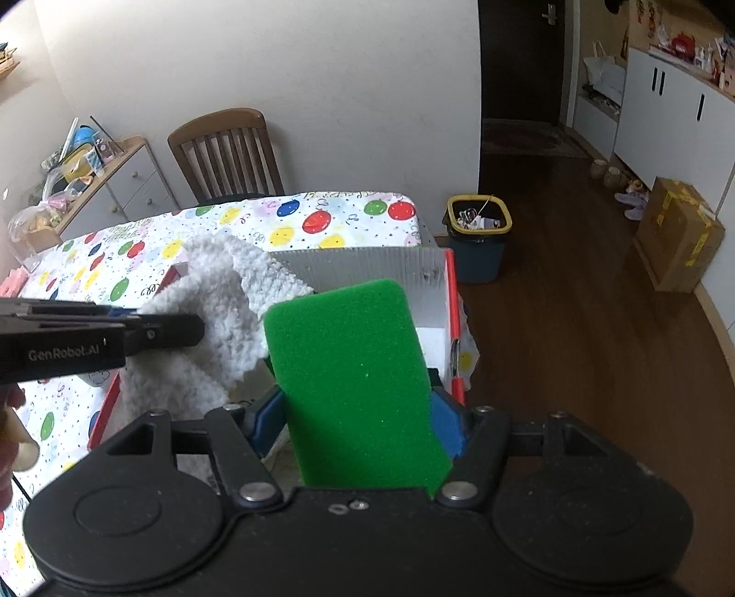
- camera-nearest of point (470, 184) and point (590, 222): point (470, 184)
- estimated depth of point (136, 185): 101.4 cm
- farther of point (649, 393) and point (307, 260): point (649, 393)
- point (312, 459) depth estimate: 13.4 cm
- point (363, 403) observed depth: 13.9 cm
